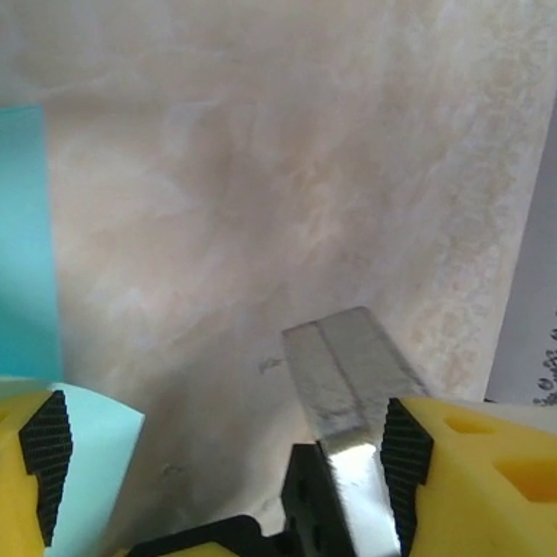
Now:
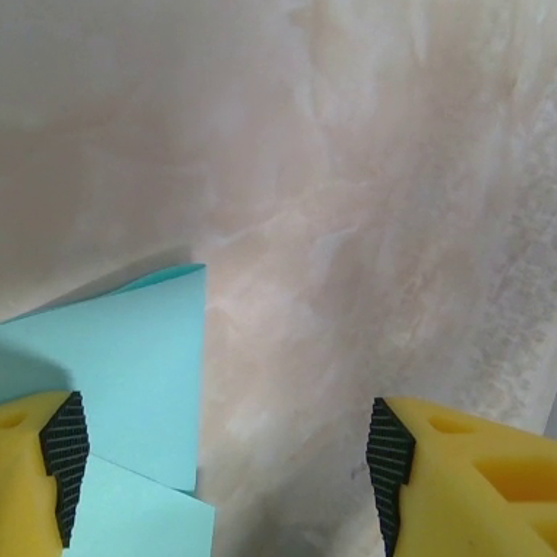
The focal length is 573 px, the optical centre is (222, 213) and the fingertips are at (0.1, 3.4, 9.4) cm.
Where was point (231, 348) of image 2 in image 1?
[74, 215]
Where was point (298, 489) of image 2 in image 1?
[193, 377]
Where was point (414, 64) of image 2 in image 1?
out of view
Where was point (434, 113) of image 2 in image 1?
out of view
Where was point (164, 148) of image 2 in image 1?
out of view
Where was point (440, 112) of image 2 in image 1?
out of view
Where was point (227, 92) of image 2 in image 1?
out of view
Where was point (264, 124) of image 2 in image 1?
out of view
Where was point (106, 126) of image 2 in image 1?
out of view
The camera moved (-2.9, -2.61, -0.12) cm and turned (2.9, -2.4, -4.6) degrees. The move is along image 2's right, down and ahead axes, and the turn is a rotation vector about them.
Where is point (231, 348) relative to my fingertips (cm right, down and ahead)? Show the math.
In image 1: (74, 215)
Lens distortion: small
Without the rotation = (74, 215) rotated by (-2.9, 2.4, 4.6) degrees = (98, 233)
Shift in x = 98 - 231 = -133 px
Pixels from centre = 98 - 222 = -124 px
Depth = (focal length * move right - pixels from centre * move ahead) / shift = (573 * (-2.9) - (-124) * (-0.12)) / (-133) = (-1661.7 - 14.88) / (-133) = -1676.58 / (-133) = 12.6 cm
Right of the camera = (x - centre x) * depth / focal length = (231 - 222) * 12.6 / 573 = 0.2 cm
Down from the camera = (y - centre y) * depth / focal length = (348 - 213) * 12.6 / 573 = 3.0 cm
From the fingertips = (right, down, depth) - fingertips = (0.2, 3.0, 12.6) - (0.1, 3.4, 9.4) = (0.1, -0.4, 3.2) cm
Between the fingers? no
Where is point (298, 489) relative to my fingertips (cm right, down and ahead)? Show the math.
In image 1: (193, 377)
Lens distortion: small
Without the rotation = (193, 377) rotated by (-2.9, 2.4, 4.6) degrees = (202, 407)
Shift in x = 202 - 298 = -96 px
Pixels from centre = 202 - 222 = -20 px
Depth = (focal length * move right - pixels from centre * move ahead) / shift = (573 * (-2.9) - (-20) * (-0.12)) / (-96) = (-1661.7 - 2.4) / (-96) = -1664.1 / (-96) = 17.3 cm
Right of the camera = (x - centre x) * depth / focal length = (298 - 222) * 17.3 / 573 = 2.3 cm
Down from the camera = (y - centre y) * depth / focal length = (489 - 213) * 17.3 / 573 = 8.3 cm
From the fingertips = (right, down, depth) - fingertips = (2.3, 8.3, 17.3) - (0.1, 3.4, 9.4) = (2.2, 4.9, 7.9) cm
Between the fingers? no
